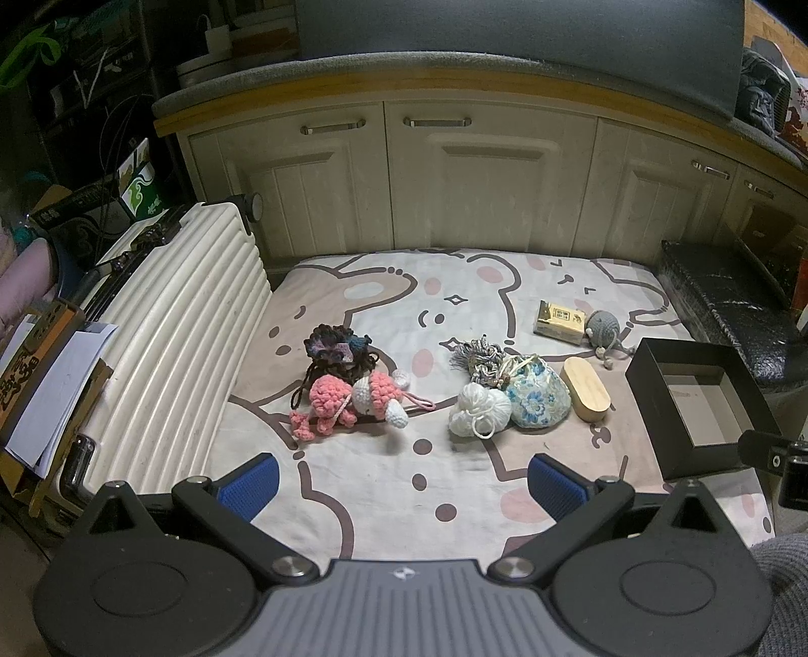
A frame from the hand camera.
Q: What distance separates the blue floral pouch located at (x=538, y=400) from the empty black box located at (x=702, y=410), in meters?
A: About 0.249 m.
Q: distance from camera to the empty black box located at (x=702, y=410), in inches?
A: It's roughly 14.2 in from the lens.
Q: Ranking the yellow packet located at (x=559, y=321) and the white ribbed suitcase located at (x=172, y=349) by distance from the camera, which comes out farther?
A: The yellow packet sits farther back.
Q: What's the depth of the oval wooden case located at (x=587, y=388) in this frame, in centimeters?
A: Depth: 40.0 cm.
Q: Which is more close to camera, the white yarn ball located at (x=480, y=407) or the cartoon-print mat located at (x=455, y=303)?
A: The white yarn ball is in front.
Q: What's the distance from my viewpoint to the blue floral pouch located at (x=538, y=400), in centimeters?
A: Approximately 38.1 cm.
